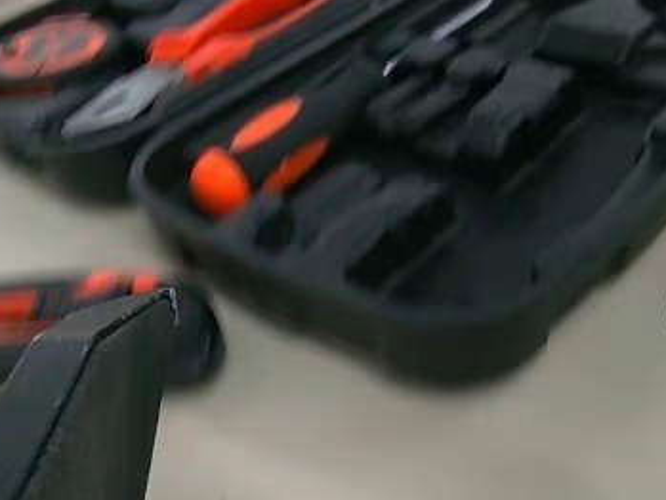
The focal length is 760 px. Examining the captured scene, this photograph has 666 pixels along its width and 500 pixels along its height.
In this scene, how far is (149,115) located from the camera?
0.836 feet

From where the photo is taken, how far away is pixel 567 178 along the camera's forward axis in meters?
0.228

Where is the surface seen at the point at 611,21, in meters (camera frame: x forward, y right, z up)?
(0.271, 0.101, 0.083)

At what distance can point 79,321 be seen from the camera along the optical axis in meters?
0.086

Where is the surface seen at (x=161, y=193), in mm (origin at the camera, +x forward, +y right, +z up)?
(233, -52, 17)

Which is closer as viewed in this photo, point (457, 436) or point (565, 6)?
point (457, 436)

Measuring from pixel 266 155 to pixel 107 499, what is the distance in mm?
170

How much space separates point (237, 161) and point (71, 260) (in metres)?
0.063

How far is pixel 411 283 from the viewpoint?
19.9cm

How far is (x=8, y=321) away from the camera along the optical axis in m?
0.217

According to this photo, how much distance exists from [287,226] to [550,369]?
0.081 m

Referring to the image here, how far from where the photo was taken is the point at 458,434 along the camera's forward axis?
17.0 centimetres

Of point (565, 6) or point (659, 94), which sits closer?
point (659, 94)

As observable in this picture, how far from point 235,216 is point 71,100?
0.370 ft

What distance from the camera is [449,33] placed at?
30.2cm

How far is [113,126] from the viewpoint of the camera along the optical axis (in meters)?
0.260

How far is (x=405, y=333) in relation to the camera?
0.552ft

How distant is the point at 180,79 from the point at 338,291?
142 mm

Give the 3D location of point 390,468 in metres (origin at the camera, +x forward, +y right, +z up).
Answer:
(0.165, 0.013, -0.049)

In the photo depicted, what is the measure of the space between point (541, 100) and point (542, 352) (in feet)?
0.303

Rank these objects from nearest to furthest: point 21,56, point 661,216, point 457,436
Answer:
point 457,436
point 661,216
point 21,56

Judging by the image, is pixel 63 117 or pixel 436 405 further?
pixel 63 117

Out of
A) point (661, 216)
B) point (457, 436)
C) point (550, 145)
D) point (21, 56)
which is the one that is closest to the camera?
point (457, 436)
